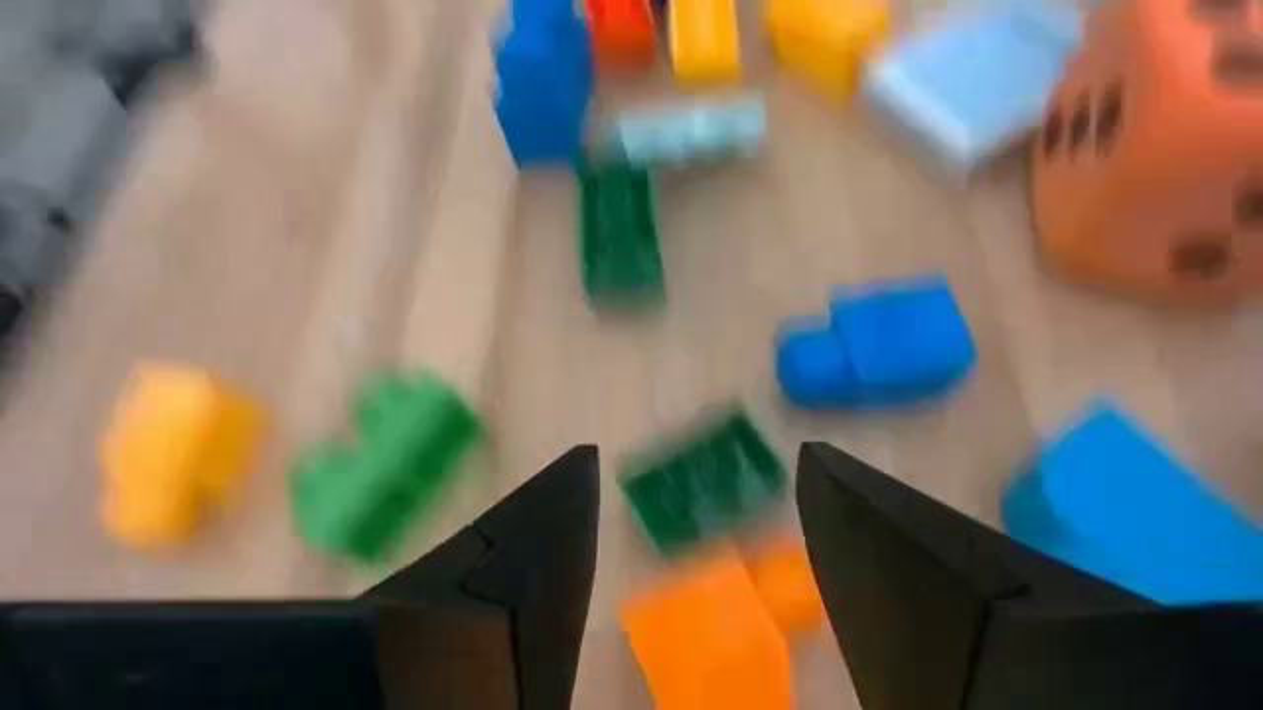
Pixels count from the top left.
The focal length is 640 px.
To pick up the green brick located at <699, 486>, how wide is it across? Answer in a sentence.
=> I'd put it at 33 mm.
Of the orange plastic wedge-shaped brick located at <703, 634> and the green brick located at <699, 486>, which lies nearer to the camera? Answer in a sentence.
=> The orange plastic wedge-shaped brick is the nearer one.
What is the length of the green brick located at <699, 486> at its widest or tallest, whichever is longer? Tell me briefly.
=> Around 46 mm, longest side.
